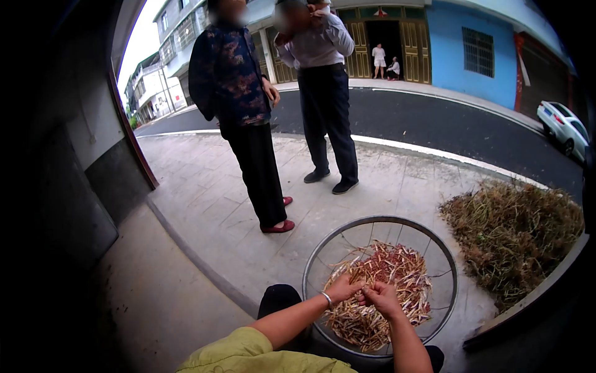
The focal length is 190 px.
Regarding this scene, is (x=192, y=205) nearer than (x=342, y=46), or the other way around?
(x=342, y=46)

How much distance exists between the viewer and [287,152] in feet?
7.321

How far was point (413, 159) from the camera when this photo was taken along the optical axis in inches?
68.55

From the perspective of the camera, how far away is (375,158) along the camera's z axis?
185.0 cm

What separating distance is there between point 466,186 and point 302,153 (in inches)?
68.24

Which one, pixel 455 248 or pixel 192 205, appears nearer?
pixel 455 248

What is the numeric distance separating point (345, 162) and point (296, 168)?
65.9cm

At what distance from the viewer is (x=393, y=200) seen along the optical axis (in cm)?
134.0

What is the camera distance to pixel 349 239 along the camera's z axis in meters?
1.158

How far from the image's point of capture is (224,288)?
101.0cm

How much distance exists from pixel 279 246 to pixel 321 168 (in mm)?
741

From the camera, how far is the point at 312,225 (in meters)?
1.298

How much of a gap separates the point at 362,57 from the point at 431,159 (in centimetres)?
736.2

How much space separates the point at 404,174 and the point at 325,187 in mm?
744

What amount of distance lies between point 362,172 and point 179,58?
10581 millimetres

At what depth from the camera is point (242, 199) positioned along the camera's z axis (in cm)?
166.9

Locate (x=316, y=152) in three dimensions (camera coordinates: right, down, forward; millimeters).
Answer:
(83, -286, 1450)

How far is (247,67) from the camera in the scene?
2.292 feet

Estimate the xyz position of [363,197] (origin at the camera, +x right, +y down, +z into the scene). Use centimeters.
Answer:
(43.5, 5.7, 142.9)

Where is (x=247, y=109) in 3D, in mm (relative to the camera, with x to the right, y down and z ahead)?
(-258, -356, 772)
